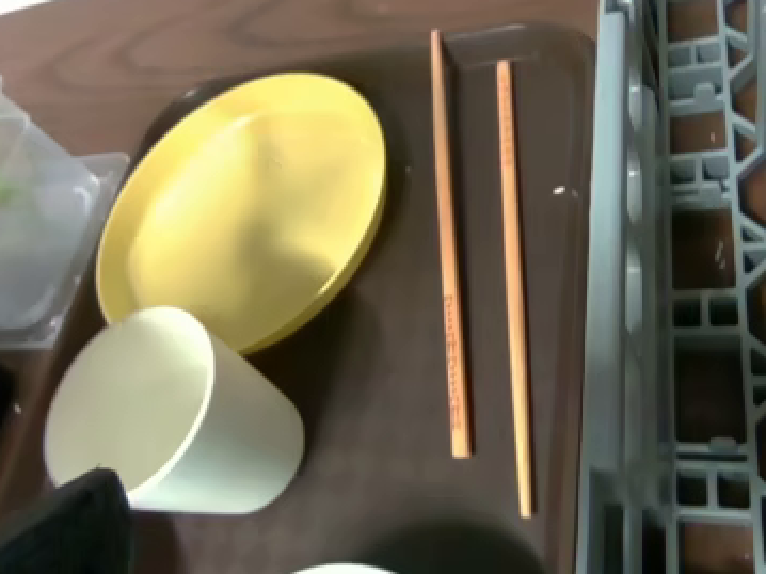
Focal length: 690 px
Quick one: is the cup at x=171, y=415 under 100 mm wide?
Yep
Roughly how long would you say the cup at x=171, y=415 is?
That's around 101 mm.
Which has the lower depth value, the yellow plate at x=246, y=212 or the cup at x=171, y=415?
the cup
